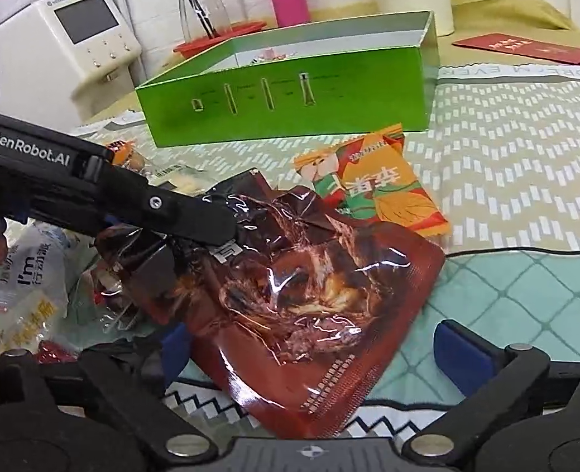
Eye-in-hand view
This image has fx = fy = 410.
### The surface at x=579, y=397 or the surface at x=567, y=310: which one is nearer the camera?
surface at x=579, y=397

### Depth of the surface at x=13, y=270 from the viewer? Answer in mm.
230

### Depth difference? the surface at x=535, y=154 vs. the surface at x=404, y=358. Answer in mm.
93

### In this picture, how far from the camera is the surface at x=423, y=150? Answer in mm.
281

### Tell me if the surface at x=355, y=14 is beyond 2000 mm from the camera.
no

